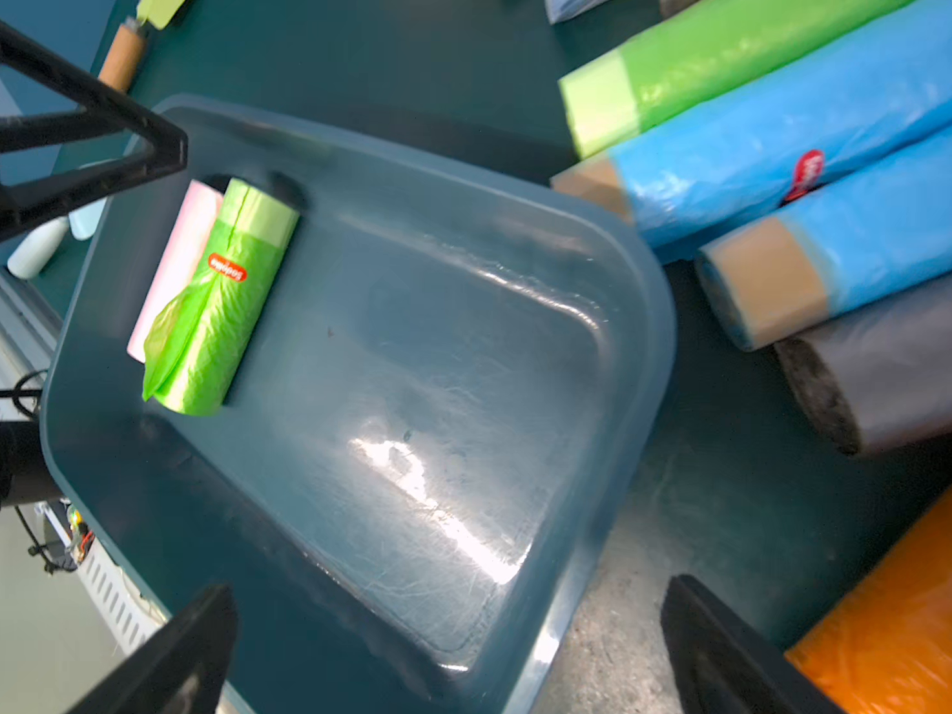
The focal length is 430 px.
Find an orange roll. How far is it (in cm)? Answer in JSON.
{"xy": [928, 652], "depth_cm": 13.3}
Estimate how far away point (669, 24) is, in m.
0.188
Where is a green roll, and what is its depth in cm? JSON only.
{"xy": [205, 324], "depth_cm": 28.1}
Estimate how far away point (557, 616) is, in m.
0.147
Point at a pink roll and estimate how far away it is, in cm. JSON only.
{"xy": [200, 205], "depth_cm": 30.2}
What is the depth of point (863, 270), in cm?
15.0
